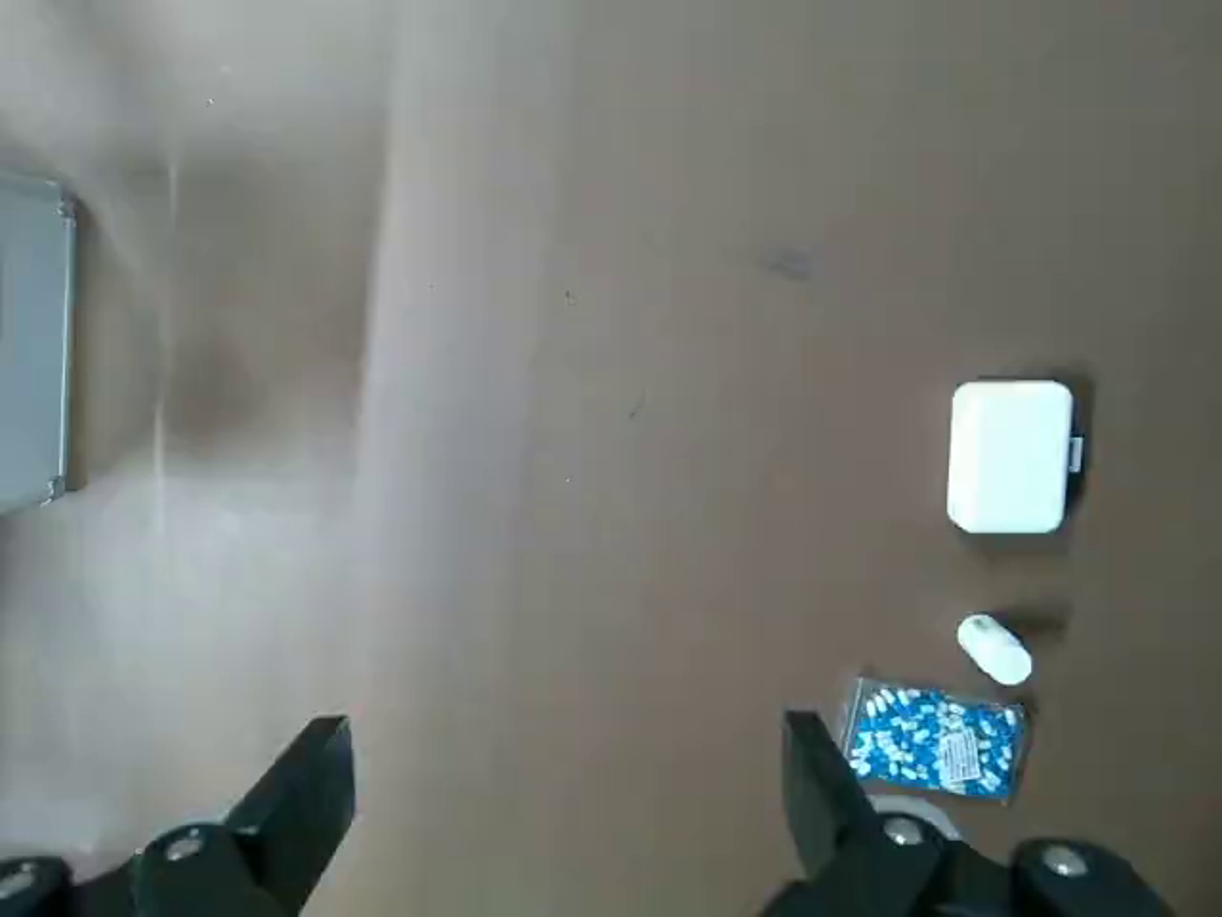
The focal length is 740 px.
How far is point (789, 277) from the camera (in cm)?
53.7
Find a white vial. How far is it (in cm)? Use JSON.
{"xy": [993, 648], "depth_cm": 53.2}
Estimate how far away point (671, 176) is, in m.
0.530
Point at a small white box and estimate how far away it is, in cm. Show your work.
Position in the image: (1009, 455)
Edge pixels: (1013, 381), (1013, 532)
Span in the image = 532 − 381 = 151 px
True span ≈ 10.7 cm
Distance = focal length × true span ÷ span in the image = 740 × 10.7 ÷ 151 = 52.4 cm
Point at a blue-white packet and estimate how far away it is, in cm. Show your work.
Position in the image: (936, 740)
Edge pixels: (843, 728), (1025, 754)
Span in the image = √((1025 − 843)² + (754 − 728)²) = 184 px
True span ≈ 14.3 cm
Distance = focal length × true span ÷ span in the image = 740 × 14.3 ÷ 184 = 57.5 cm
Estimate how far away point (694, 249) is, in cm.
53.8
